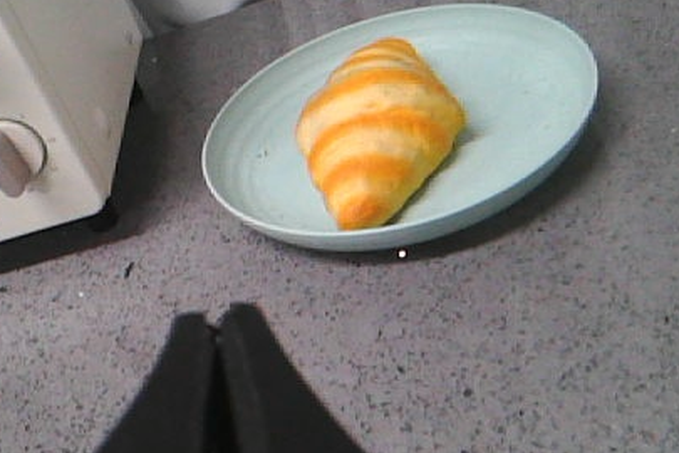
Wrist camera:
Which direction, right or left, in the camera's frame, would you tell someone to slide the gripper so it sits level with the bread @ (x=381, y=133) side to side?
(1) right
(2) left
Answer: (1) right
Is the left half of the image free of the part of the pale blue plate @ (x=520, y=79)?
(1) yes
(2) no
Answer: (1) yes
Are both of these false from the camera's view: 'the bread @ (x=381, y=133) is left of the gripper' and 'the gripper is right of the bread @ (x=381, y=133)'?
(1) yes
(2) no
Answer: (1) yes
